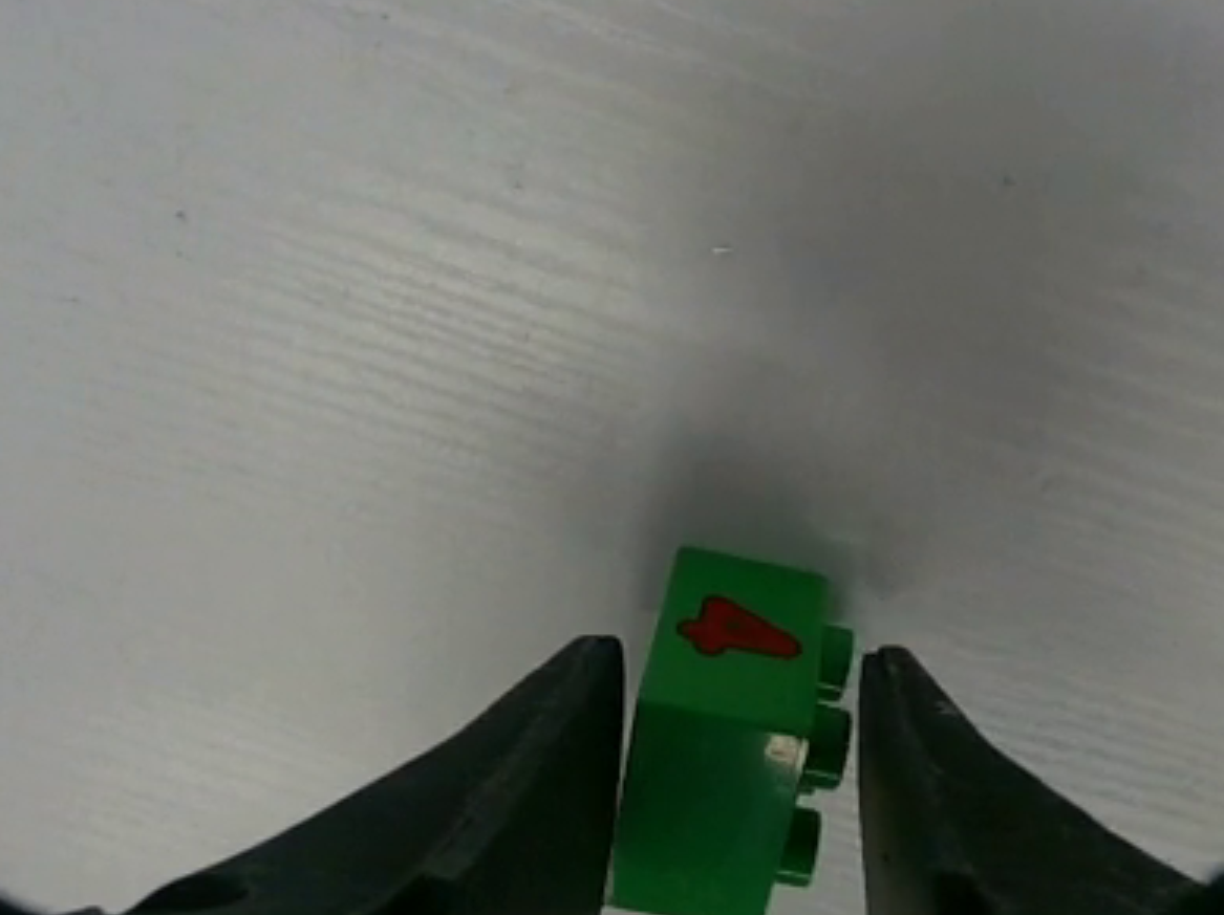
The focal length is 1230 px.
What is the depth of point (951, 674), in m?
0.16
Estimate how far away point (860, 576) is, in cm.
15.4
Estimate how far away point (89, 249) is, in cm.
13.9
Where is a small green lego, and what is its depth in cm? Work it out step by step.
Location: (728, 778)
Edges: (632, 723), (843, 762)
Span in the image = sqrt((843 - 632)^2 + (762 - 723)^2) = 215 px
Actual span ≈ 2.4 cm
Distance from the camera = focal length * actual span / span in the image = 1230 * 2.4 / 215 = 13.7 cm
